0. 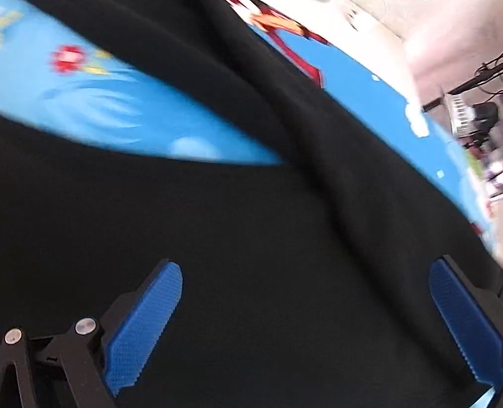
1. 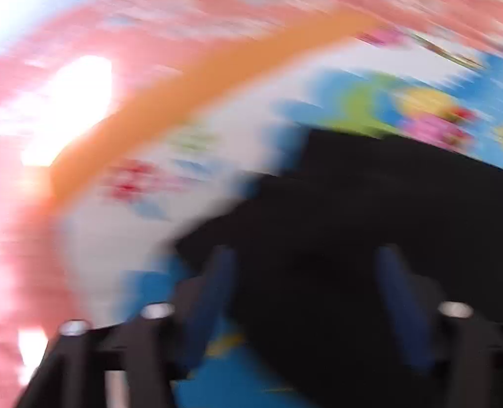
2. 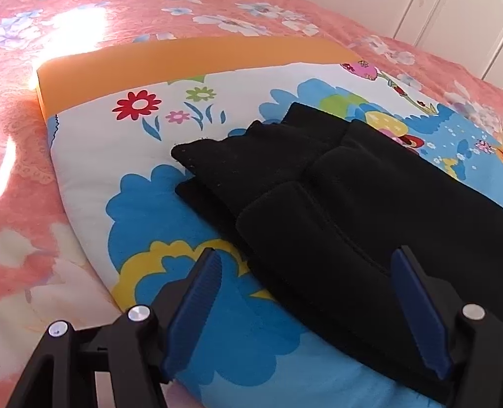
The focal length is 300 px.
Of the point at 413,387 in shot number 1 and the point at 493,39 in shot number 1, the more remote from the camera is the point at 493,39 in shot number 1.
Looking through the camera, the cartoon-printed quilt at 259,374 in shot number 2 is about 12.2cm away.
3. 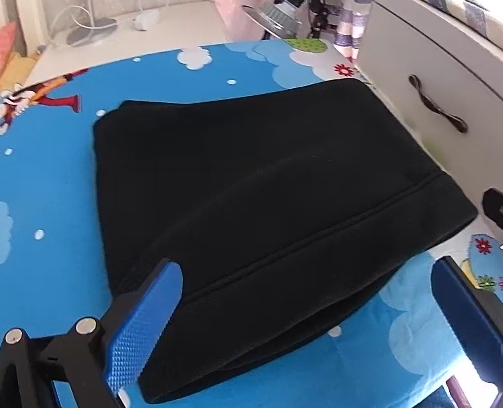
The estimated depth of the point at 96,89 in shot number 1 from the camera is 38.6cm.
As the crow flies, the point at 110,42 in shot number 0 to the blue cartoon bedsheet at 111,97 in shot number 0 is 6.3cm.
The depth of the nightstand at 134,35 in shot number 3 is 61.0cm.
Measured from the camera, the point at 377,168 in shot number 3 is 24.0cm away.
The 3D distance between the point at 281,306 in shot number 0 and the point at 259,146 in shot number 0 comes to 13.5cm.
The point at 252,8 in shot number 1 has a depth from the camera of 54.4cm.
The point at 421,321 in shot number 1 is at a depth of 6.9cm.
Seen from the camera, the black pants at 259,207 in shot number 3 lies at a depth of 22.8cm.
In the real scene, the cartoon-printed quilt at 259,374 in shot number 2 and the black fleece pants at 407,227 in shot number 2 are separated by 13.0cm, point to point.
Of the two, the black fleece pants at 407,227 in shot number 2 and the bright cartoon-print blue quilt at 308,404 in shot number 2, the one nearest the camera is the bright cartoon-print blue quilt.
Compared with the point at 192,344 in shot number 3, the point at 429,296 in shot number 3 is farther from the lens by 6.1cm.
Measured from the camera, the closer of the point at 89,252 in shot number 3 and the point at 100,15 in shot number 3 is the point at 89,252 in shot number 3.
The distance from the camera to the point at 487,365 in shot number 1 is 4.7cm.
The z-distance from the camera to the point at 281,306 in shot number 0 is 20.3cm.
